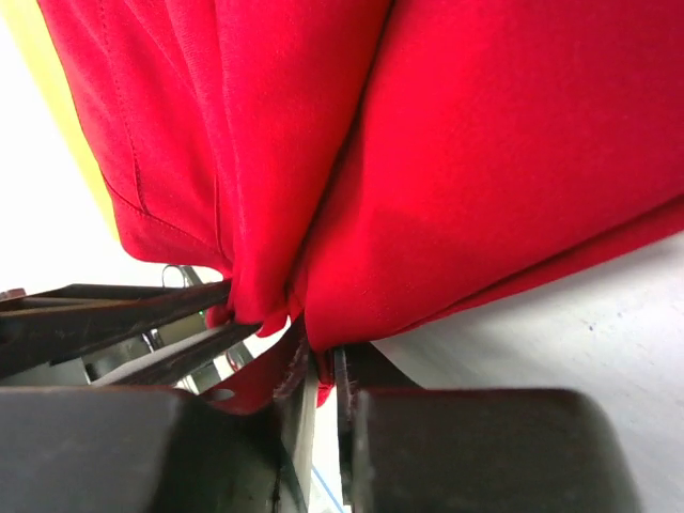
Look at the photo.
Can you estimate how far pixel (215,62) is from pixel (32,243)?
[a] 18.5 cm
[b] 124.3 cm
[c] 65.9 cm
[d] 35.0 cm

c

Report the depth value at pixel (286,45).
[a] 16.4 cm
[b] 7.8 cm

b

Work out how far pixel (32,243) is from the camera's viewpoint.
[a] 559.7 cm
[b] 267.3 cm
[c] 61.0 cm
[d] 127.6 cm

c

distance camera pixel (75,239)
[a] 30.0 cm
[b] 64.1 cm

b

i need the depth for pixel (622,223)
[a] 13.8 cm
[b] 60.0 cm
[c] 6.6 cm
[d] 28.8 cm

c

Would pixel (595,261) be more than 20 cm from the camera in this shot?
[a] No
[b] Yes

a

